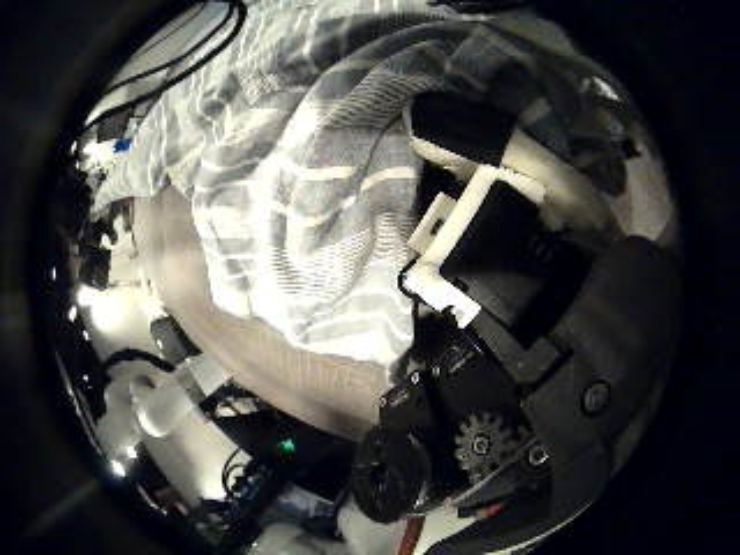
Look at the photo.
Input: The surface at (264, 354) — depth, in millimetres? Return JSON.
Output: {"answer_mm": 151}
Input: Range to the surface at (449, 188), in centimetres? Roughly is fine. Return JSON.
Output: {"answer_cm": 7}
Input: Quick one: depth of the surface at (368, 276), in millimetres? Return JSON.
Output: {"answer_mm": 92}
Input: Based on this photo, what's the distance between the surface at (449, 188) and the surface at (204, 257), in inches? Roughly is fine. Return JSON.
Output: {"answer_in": 9}
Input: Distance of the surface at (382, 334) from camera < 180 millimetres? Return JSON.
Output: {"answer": true}
